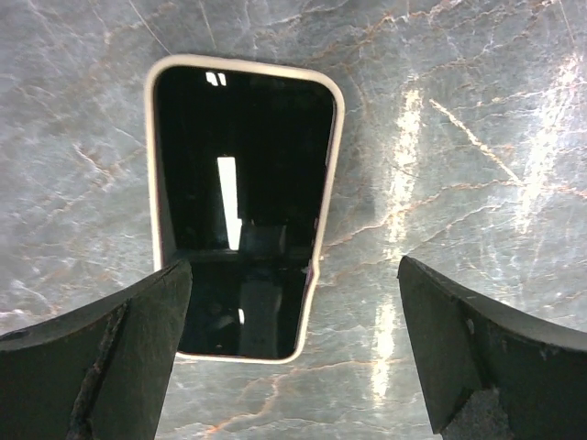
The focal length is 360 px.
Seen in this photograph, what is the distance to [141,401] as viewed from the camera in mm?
102

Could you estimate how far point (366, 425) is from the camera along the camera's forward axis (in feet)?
0.802

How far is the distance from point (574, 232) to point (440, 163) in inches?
3.27

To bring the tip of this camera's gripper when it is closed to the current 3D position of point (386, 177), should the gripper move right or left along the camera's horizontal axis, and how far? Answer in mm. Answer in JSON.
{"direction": "right", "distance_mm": 41}

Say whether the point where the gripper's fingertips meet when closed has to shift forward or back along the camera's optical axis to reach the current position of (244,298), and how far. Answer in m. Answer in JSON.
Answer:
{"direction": "forward", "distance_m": 0.034}

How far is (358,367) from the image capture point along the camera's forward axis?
21.8 cm

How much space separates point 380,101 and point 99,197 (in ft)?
0.431

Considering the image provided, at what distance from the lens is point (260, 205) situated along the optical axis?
0.161 m

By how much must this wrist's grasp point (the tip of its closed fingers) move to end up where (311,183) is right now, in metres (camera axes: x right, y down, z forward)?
(0.007, -0.035, 0.007)

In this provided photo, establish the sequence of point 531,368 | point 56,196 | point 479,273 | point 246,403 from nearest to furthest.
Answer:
point 531,368, point 56,196, point 479,273, point 246,403

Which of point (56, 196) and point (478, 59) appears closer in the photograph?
point (478, 59)

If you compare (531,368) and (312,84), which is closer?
(531,368)

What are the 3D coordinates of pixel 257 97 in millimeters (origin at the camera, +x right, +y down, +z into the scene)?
(-16, -49, 141)

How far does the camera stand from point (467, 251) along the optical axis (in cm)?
18.2

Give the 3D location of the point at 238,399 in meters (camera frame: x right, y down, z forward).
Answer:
(-0.039, 0.114, 0.229)

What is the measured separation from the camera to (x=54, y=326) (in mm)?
80

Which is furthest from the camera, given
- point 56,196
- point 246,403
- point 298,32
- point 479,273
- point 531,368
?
point 246,403

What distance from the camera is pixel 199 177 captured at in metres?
0.154

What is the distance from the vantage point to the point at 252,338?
0.639 feet

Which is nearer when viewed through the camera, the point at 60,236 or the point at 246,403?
the point at 60,236

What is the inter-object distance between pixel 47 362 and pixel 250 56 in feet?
0.391

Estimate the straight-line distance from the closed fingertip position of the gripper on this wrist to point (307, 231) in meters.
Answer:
0.023

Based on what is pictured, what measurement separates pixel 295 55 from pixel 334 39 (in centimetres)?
1.6

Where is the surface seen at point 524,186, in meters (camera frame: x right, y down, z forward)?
(0.105, -0.016, 0.166)

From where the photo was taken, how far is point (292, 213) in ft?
0.534

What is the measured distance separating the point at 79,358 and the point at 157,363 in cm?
4.3

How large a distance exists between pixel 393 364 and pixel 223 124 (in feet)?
0.558
